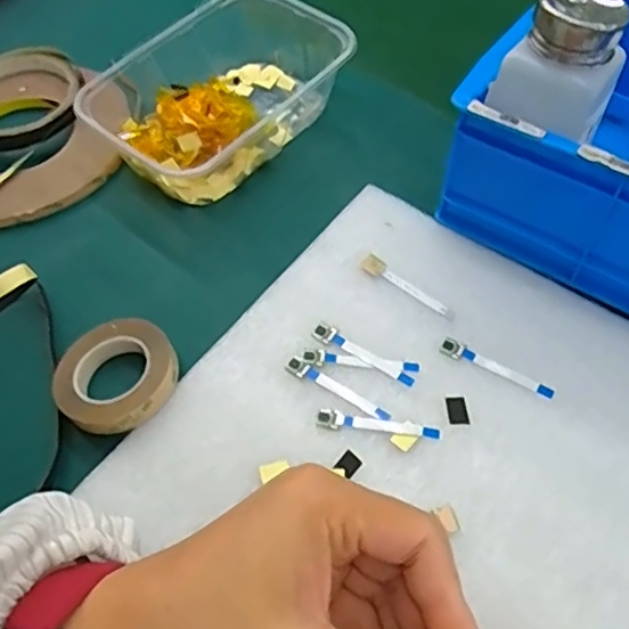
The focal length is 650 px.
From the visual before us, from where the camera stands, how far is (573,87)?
30.3cm

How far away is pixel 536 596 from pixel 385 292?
16.8cm

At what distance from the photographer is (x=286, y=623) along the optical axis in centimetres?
18.9

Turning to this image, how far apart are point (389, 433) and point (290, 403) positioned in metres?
0.05

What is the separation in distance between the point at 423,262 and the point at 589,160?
106mm

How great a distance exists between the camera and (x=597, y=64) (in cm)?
30.3

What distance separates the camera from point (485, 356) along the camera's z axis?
1.109 ft

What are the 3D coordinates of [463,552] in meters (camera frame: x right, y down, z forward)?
(0.065, 0.104, 0.283)

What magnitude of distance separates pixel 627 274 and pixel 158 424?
9.97 inches

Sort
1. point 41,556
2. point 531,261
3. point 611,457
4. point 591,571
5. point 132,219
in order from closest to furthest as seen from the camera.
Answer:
point 41,556 < point 591,571 < point 611,457 < point 531,261 < point 132,219

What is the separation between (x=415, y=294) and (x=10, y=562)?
0.778ft

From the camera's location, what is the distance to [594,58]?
30.2 centimetres

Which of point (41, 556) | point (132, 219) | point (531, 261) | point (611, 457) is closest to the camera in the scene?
point (41, 556)

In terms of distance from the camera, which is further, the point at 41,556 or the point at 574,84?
the point at 574,84

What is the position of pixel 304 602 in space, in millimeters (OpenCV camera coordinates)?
(-3, 88, 200)

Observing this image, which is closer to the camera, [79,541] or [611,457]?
[79,541]

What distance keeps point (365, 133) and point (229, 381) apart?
0.20m

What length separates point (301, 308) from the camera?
1.181 feet

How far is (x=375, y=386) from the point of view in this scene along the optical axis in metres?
0.33

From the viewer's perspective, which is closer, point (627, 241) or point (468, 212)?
point (627, 241)

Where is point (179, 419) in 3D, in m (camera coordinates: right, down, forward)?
(-0.069, 0.054, 0.330)

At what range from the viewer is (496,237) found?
375mm

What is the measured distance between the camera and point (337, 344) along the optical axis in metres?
0.35
